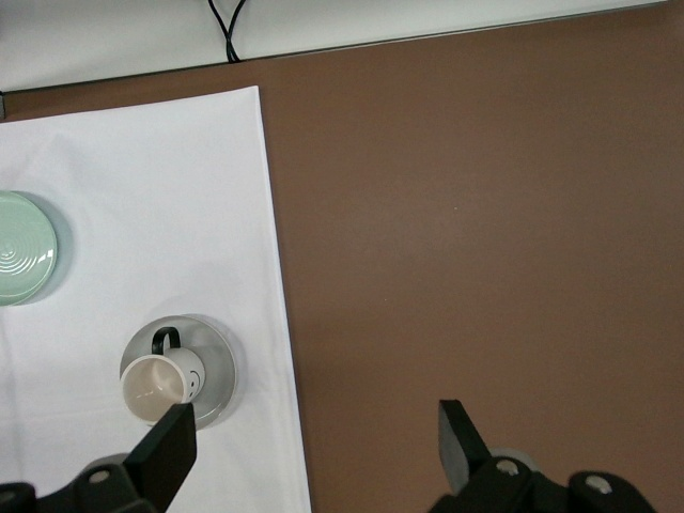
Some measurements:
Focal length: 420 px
Input: Which object, the point at [276, 157] or the point at [541, 479], has more distance to the camera?
Output: The point at [276, 157].
Input: Checking: how far is the point at [400, 342] from the point at [541, 479]?
Output: 21.3 in.
Input: Report the depth value at the point at [515, 213].
Output: 25.1 in.
Input: Depth reading at the point at [400, 342]?
Output: 25.1 in.
